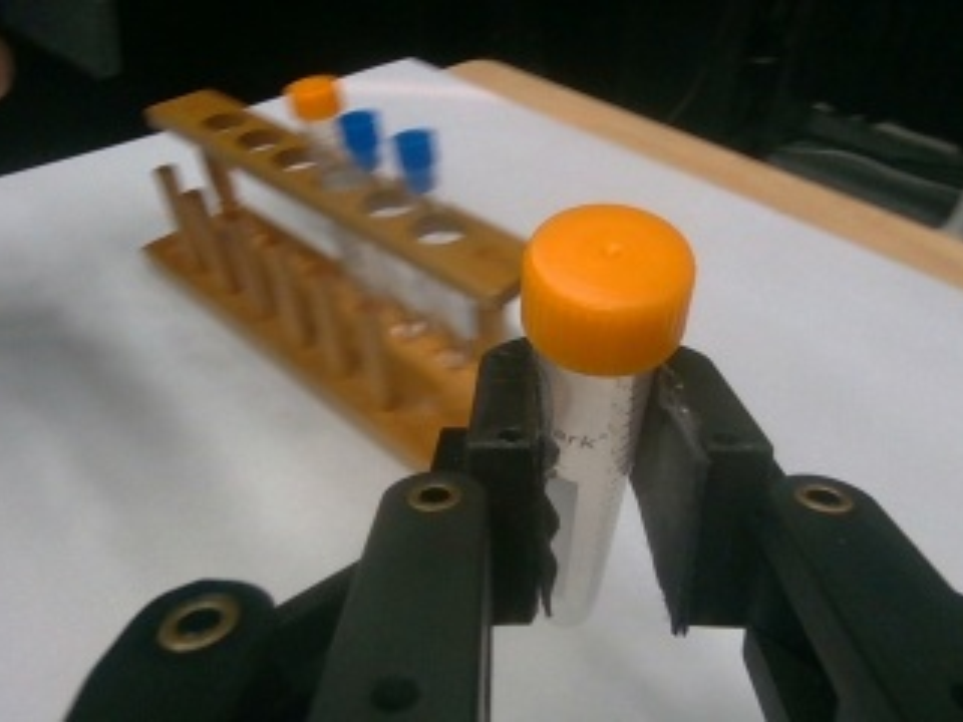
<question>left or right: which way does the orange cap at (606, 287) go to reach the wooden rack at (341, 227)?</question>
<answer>Left.</answer>
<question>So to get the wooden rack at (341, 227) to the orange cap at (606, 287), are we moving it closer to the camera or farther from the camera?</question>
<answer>Closer.</answer>
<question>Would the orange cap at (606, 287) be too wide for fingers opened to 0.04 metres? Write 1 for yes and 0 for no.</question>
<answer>0</answer>
